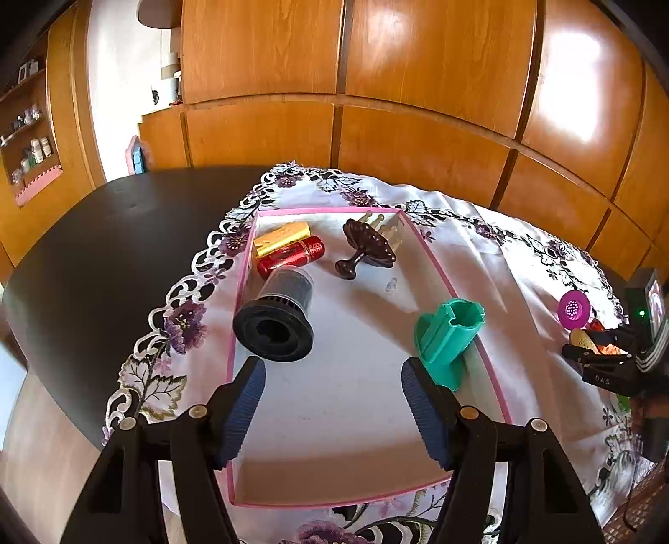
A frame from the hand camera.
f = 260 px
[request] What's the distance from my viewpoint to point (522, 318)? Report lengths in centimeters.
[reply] 24.1 centimeters.
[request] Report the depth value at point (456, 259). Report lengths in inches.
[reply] 11.7 inches.
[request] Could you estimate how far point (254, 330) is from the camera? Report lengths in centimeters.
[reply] 17.3 centimeters.
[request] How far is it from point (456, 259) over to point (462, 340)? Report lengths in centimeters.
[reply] 16.9 centimeters.
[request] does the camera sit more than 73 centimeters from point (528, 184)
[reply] No.
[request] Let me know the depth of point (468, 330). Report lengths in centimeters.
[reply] 15.5 centimeters.
